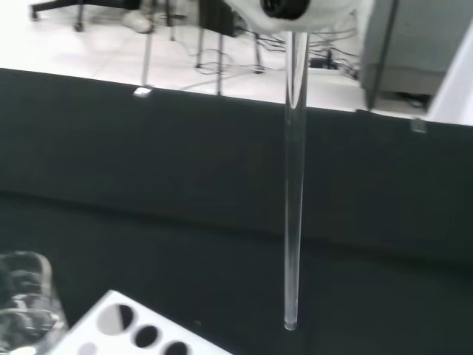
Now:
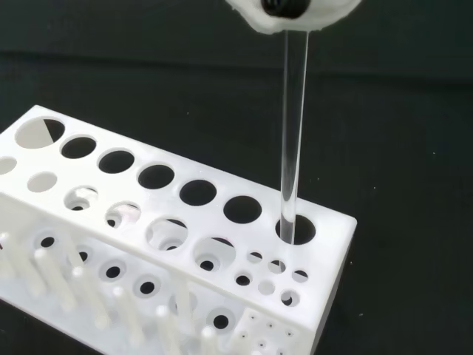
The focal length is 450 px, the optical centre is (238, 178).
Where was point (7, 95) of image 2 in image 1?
[71, 246]
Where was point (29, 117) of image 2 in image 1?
[109, 302]
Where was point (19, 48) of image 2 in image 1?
[82, 198]
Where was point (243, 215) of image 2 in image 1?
out of view
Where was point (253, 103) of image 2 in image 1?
[278, 269]
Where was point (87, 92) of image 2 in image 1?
[138, 248]
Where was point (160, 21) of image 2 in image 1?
[201, 179]
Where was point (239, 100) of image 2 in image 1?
[267, 264]
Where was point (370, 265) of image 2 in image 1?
out of view
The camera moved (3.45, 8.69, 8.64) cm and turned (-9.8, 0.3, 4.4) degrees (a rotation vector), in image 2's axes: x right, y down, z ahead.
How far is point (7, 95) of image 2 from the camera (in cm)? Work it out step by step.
Match in image 1: (71, 246)
Lens distortion: small
With the camera's turn undone = (71, 246) rotated by (9.8, -0.3, -4.4) degrees = (73, 181)
Parallax in y = 181 - 95 = 86 px
Pixels from centre = 181 - 178 = 3 px
Depth = (focal length * move down - pixels from centre * move ahead) / parallax = (450 * 8.69 - 3 * 8.64) / 86 = (3910.5 - 25.92) / 86 = 3884.58 / 86 = 45.2 cm
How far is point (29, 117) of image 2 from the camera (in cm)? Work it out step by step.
Match in image 1: (109, 302)
Lens distortion: small
With the camera's turn undone = (109, 302) rotated by (9.8, -0.3, -4.4) degrees = (117, 232)
Parallax in y = 232 - 117 = 115 px
Pixels from centre = 232 - 178 = 54 px
Depth = (focal length * move down - pixels from centre * move ahead) / parallax = (450 * 8.69 - 54 * 8.64) / 115 = (3910.5 - 466.56) / 115 = 3443.94 / 115 = 29.9 cm
